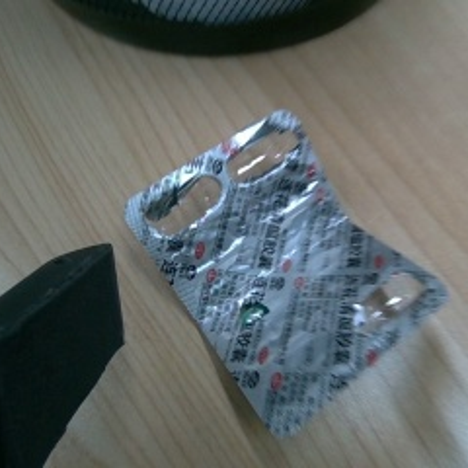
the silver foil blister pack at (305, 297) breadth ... 7.1 centimetres.
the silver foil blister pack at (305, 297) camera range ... 12.1 centimetres.
